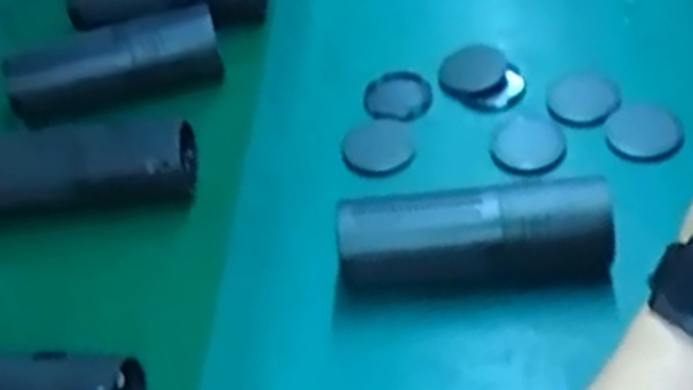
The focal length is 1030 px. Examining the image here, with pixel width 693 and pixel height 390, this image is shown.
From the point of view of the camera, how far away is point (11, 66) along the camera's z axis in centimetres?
79.2

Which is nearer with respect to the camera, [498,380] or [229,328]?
[498,380]

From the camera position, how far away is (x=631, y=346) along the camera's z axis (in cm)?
38.5

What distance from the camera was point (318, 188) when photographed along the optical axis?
78.5cm

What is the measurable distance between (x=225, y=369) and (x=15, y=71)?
285 mm

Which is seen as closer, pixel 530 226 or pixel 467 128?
pixel 530 226

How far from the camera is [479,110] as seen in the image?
740 millimetres

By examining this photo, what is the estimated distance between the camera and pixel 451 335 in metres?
0.616

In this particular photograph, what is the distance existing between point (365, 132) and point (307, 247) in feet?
0.306

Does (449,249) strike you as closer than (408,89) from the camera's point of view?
Yes

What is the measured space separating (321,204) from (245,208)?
5.7 cm

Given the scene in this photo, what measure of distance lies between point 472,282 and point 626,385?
0.257 meters

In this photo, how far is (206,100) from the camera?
861 millimetres

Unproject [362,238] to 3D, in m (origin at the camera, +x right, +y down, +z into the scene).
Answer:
(0.010, 0.026, 0.610)

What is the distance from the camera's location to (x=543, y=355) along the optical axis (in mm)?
589

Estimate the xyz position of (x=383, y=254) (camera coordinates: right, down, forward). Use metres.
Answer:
(0.022, 0.035, 0.615)

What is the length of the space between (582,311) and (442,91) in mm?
226

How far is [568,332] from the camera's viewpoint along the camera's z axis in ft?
1.943

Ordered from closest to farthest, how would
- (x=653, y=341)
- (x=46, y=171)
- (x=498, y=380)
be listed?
1. (x=653, y=341)
2. (x=498, y=380)
3. (x=46, y=171)

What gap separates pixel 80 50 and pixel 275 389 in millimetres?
300

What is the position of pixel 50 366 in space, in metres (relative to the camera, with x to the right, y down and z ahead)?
(-0.163, 0.094, 0.578)

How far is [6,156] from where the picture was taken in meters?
0.712

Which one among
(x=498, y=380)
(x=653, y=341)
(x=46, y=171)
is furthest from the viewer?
(x=46, y=171)
